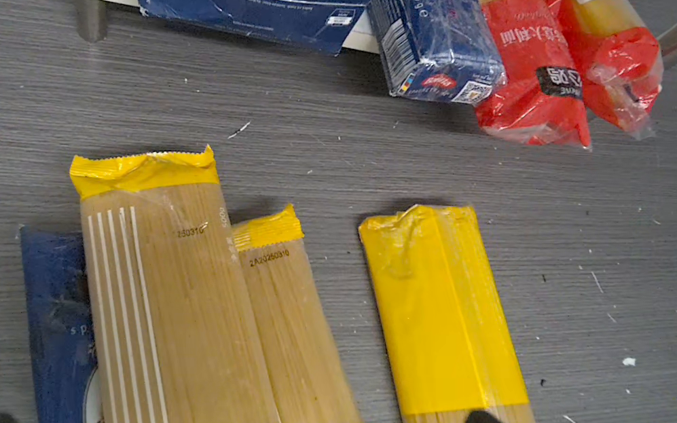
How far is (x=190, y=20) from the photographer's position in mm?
261

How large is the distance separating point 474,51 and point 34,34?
1.006 ft

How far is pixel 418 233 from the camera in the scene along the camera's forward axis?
0.34 metres

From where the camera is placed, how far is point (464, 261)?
0.34 meters

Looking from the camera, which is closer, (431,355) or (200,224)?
(200,224)

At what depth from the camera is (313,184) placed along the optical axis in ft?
1.15

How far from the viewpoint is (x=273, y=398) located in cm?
24.8

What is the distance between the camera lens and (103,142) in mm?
286

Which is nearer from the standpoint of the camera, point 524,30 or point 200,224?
point 200,224

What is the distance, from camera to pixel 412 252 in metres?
0.34

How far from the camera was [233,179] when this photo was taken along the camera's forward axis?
0.32 m

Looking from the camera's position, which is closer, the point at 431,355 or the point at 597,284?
the point at 431,355

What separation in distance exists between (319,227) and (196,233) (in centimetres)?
10.9

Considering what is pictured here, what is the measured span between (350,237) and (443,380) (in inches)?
4.06

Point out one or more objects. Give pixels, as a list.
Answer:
- dark-blue-and-clear bag [58,328]

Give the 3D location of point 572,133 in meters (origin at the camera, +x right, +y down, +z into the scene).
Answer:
(0.150, -0.051, 0.350)

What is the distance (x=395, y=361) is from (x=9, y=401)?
23.0 centimetres

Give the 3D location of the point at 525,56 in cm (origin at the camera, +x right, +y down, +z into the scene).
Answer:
(11.8, -9.7, 33.4)
